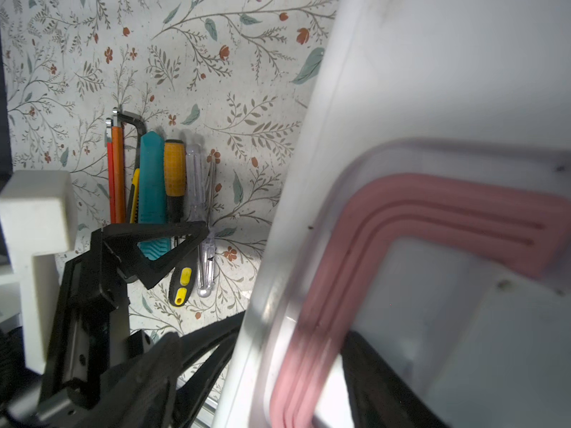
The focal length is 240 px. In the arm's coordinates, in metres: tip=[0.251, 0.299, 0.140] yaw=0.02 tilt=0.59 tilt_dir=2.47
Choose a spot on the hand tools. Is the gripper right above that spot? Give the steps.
Hand tools: at (173, 173)
Spot straight below the gripper: (266, 337)
Error right in the picture ≈ -0.158 m
Error up in the picture ≈ 0.067 m
Picture right, in the arm's axes = (cos(yaw), sin(yaw)) = (cos(0.02), sin(0.02)) = (1.000, 0.020)
Picture up, in the arm's axes = (-sin(yaw), cos(yaw)) = (-0.020, 1.000)
Move = error right · picture right + error up · picture up = -0.158 · (1.000, 0.020) + 0.067 · (-0.020, 1.000) = (-0.159, 0.064) m
Target = tip + move = (0.251, 0.299) + (-0.159, 0.064) = (0.092, 0.363) m
Distance to move = √((-0.159)² + 0.064²) = 0.171 m
Lined up (within 0.02 m)? 0.171 ≥ 0.02, so no
